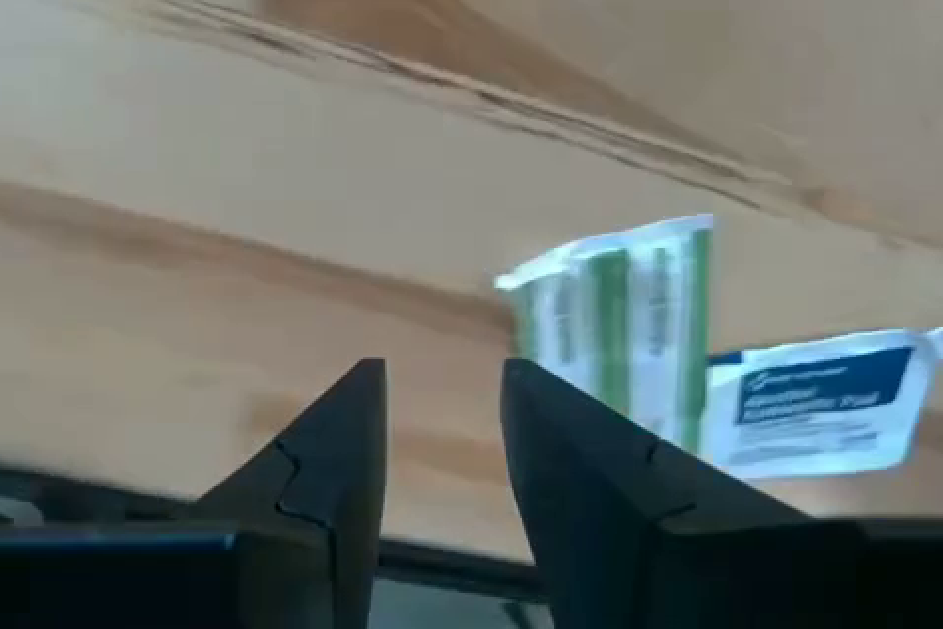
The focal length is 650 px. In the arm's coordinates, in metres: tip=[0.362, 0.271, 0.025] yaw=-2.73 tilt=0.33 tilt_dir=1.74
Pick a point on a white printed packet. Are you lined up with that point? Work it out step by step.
White printed packet: pixel (818, 401)
Spot straight below the gripper: (453, 264)
Offset right in the picture ≈ 0.095 m
Offset up in the picture ≈ -0.045 m
Picture right, in the arm's axes = (cos(yaw), sin(yaw)) = (cos(-2.73), sin(-2.73)) = (-0.916, -0.400)
Picture up, in the arm's axes = (-sin(yaw), cos(yaw)) = (0.400, -0.916)
Move = offset right · picture right + offset up · picture up = 0.095 · (-0.916, -0.400) + (-0.045) · (0.400, -0.916) = (-0.105, 0.003) m
New position = tip + move = (0.362, 0.271) + (-0.105, 0.003) = (0.257, 0.274) m
Length of the move = √((-0.105)² + 0.003²) = 0.105 m
Lined up (within 0.02 m)? 0.105 ≥ 0.02, so no
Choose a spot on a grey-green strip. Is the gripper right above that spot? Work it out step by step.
Grey-green strip: pixel (616, 344)
Spot straight below the gripper: (453, 264)
Offset right in the picture ≈ 0.038 m
Offset up in the picture ≈ -0.023 m
Picture right, in the arm's axes = (cos(yaw), sin(yaw)) = (cos(-2.73), sin(-2.73)) = (-0.916, -0.400)
Picture up, in the arm's axes = (-sin(yaw), cos(yaw)) = (0.400, -0.916)
Move = offset right · picture right + offset up · picture up = 0.038 · (-0.916, -0.400) + (-0.023) · (0.400, -0.916) = (-0.044, 0.006) m
New position = tip + move = (0.362, 0.271) + (-0.044, 0.006) = (0.318, 0.277) m
Length of the move = √((-0.044)² + 0.006²) = 0.044 m
Lined up (within 0.02 m)? 0.044 ≥ 0.02, so no
